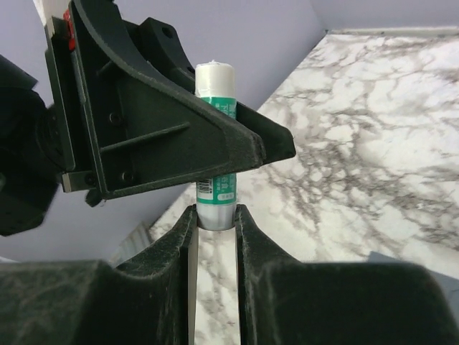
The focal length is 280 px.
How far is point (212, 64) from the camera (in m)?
0.120
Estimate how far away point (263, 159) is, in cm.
10.5
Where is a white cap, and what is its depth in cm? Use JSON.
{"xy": [216, 82], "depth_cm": 12.0}
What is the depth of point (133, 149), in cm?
13.8
